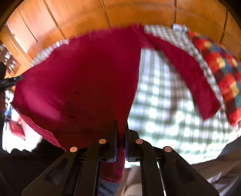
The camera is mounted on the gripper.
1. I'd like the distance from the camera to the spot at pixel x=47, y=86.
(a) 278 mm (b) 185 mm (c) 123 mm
b
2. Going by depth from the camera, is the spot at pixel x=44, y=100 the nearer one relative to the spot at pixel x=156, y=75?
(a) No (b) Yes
b
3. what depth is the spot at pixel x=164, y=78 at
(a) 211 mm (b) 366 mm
a
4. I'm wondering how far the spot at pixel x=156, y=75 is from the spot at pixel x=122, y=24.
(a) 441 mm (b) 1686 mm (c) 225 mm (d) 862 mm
a
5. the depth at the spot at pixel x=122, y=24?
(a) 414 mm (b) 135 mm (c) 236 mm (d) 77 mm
a
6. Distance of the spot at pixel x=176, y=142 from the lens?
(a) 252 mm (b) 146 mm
b
